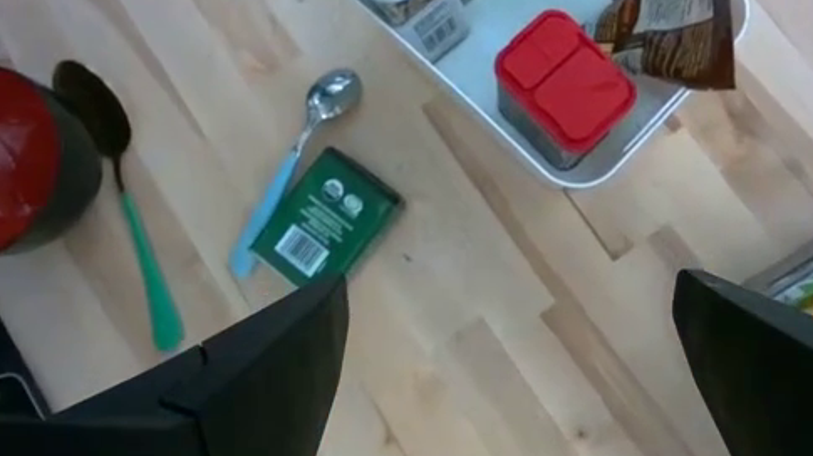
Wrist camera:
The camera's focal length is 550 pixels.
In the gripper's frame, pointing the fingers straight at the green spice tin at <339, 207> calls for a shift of 9 cm to the left and 6 cm down.
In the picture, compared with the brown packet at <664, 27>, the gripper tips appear lower.
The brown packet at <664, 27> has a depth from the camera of 29 cm.
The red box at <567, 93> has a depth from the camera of 27 cm.
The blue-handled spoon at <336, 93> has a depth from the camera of 36 cm.
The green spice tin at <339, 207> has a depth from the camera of 33 cm.
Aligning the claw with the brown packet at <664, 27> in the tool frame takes 9 cm to the right and 5 cm up.
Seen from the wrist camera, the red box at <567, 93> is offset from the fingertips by 4 cm to the right.
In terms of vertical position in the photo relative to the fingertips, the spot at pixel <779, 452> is further down.
